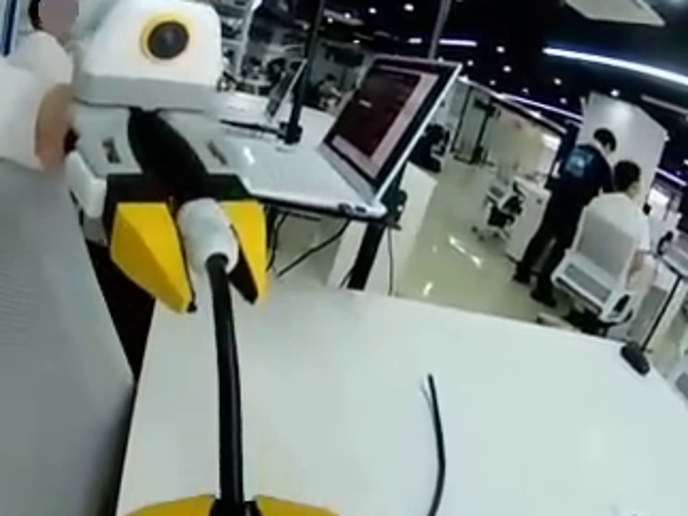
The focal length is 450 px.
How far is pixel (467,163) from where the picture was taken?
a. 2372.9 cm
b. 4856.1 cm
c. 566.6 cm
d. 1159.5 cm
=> c. 566.6 cm
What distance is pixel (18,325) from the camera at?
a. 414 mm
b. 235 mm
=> b. 235 mm
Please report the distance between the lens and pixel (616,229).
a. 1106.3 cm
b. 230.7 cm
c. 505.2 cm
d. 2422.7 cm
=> b. 230.7 cm
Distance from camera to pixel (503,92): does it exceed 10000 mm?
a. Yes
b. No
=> b. No
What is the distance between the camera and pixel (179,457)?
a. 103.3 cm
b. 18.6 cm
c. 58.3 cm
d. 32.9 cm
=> d. 32.9 cm
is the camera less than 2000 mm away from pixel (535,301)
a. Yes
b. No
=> b. No
